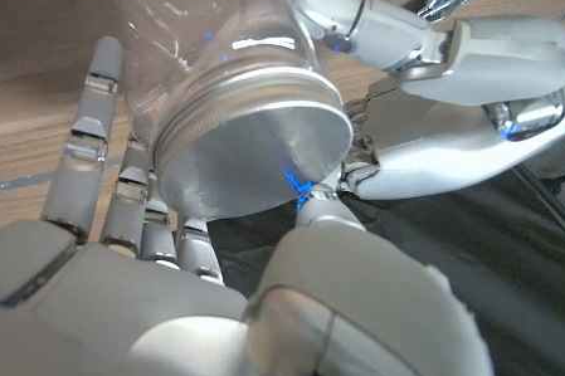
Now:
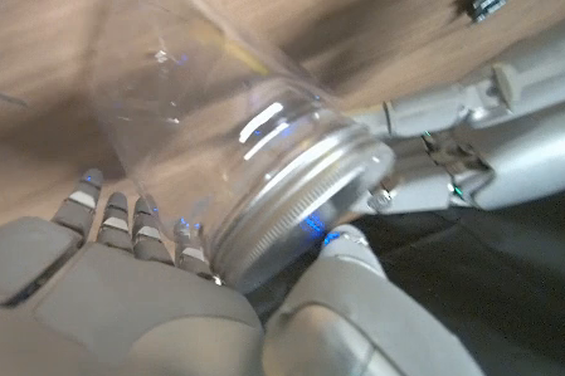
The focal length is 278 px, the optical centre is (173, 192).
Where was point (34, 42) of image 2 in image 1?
out of view
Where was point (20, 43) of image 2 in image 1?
out of view
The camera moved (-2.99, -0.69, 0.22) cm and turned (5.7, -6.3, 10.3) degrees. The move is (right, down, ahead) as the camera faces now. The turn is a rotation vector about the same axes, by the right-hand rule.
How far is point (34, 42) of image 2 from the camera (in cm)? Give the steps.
Match in image 1: out of view, so can't triangulate
Depth ≈ 15.5 cm
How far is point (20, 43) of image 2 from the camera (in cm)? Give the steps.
Match in image 1: out of view, so can't triangulate
Depth ≈ 15.3 cm
